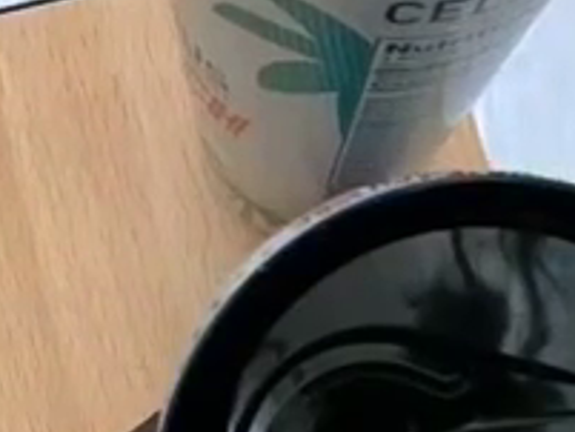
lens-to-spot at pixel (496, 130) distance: 11.5 inches
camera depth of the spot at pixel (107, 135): 9.5 inches
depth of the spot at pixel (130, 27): 9.7 inches
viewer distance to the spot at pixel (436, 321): 3.1 inches
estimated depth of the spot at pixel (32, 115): 9.5 inches
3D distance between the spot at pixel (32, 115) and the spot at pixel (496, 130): 5.5 inches
